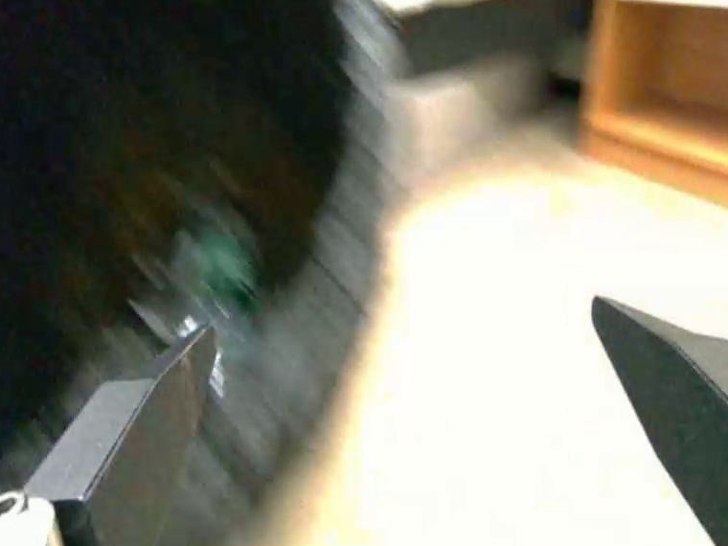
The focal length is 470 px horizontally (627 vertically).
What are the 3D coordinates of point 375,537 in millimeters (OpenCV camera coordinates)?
(11, 196, 466)

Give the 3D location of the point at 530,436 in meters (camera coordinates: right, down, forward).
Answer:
(0.192, 0.142, 0.544)

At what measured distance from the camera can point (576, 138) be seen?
1220mm

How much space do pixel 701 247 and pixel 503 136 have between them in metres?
0.471

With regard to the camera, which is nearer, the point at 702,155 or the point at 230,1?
the point at 230,1

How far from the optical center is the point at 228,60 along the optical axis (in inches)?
10.87

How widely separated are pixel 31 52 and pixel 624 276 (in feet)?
2.615

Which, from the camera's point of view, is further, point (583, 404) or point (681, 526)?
point (583, 404)

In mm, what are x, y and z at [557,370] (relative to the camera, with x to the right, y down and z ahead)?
(255, 96, 619)

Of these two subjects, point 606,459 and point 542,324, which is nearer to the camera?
point 606,459

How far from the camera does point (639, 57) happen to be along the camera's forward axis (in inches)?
42.45

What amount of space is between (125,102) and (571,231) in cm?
80.2

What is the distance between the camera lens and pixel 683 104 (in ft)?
3.677

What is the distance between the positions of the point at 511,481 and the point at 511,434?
5.4 centimetres

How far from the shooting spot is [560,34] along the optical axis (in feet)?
3.370

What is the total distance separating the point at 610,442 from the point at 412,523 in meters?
0.241

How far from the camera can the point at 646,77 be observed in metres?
1.117

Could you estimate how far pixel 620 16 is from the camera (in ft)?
3.261

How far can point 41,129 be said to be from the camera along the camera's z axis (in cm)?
27.5

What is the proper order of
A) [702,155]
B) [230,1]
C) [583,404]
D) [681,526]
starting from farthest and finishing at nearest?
1. [702,155]
2. [583,404]
3. [681,526]
4. [230,1]

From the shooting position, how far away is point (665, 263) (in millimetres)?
786

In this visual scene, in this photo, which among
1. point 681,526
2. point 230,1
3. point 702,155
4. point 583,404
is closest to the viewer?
point 230,1

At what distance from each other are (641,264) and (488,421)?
41.3 centimetres
